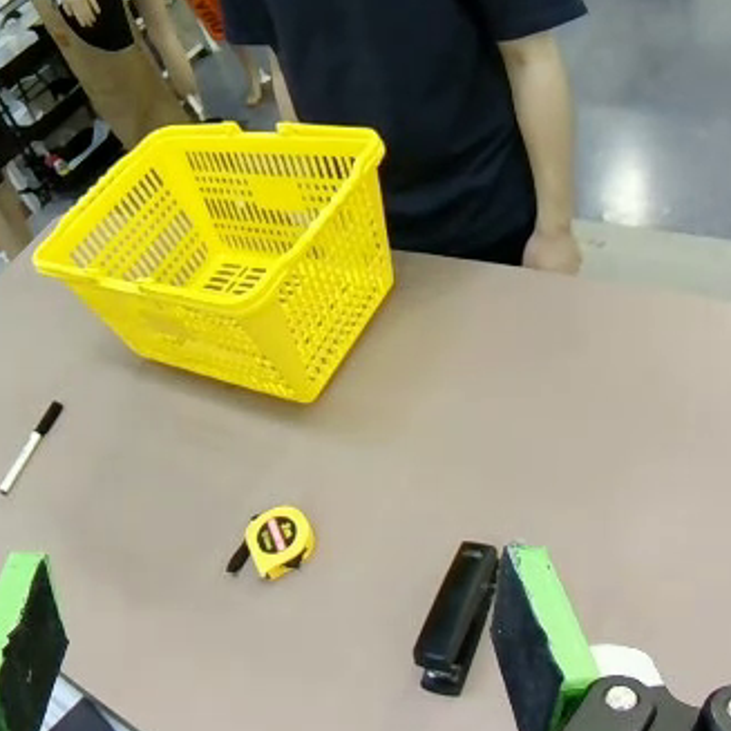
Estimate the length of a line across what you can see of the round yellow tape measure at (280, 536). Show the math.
Actual size: about 6.7 cm
Edge pixels: (262, 573), (296, 508)
Size in the image = sqrt((296 - 262)^2 + (573 - 508)^2) = 73 px
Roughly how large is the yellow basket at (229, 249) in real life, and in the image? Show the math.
Actual size: about 37.1 cm
Edge pixels: (88, 193), (390, 283)
Size in the image = sqrt((390 - 88)^2 + (283 - 193)^2) = 315 px
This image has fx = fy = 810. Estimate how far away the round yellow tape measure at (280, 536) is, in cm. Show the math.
Depth = focal length * actual size / size in the image = 810 * 6.7 / 73 = 74.3 cm
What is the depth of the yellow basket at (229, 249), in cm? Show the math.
Depth = focal length * actual size / size in the image = 810 * 37.1 / 315 = 95.4 cm
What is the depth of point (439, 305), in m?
0.858
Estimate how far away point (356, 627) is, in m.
0.633
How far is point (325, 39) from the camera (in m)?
0.940
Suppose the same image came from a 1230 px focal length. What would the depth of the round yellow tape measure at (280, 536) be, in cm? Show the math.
Depth = focal length * actual size / size in the image = 1230 * 6.7 / 73 = 112.9 cm
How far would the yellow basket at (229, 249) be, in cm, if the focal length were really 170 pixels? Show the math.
Depth = focal length * actual size / size in the image = 170 * 37.1 / 315 = 20.0 cm
